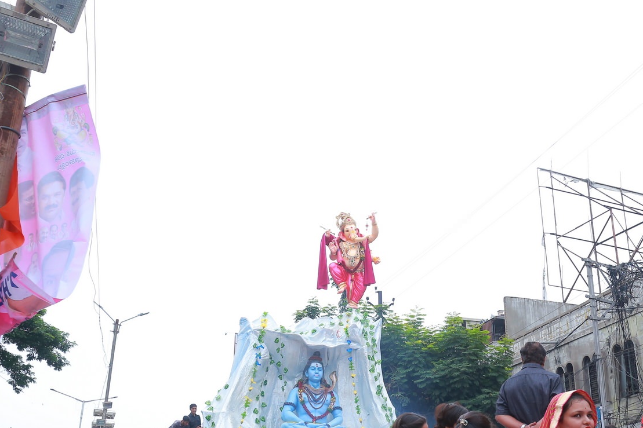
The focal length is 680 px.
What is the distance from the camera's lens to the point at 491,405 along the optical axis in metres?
17.6

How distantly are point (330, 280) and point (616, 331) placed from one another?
389 inches

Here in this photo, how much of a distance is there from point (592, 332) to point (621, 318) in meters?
2.66

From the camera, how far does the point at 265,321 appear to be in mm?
12878

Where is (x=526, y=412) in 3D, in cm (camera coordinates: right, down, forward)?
(155, 150, 504)

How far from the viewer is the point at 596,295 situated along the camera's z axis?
1960cm

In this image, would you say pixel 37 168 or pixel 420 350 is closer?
pixel 37 168

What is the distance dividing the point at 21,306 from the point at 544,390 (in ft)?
12.8

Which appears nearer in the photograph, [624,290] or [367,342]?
[367,342]

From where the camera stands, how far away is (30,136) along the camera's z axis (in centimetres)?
548

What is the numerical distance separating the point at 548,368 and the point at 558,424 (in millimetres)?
19907

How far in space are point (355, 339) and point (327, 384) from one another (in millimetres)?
1118

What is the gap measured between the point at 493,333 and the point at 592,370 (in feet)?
23.7

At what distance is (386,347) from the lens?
63.6 ft

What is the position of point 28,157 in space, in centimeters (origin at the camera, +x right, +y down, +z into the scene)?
(-229, -44, 542)

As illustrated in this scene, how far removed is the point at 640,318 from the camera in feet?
63.7

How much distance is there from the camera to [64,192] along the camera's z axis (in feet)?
17.8

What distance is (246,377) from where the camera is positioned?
12.4 m

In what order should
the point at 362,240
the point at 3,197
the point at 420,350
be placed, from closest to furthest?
the point at 3,197
the point at 362,240
the point at 420,350

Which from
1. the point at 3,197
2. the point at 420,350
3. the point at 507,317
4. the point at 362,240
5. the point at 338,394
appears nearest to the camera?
the point at 3,197

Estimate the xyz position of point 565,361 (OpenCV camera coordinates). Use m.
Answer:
(7.99, 4.85, 21.91)

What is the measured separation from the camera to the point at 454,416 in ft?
15.7
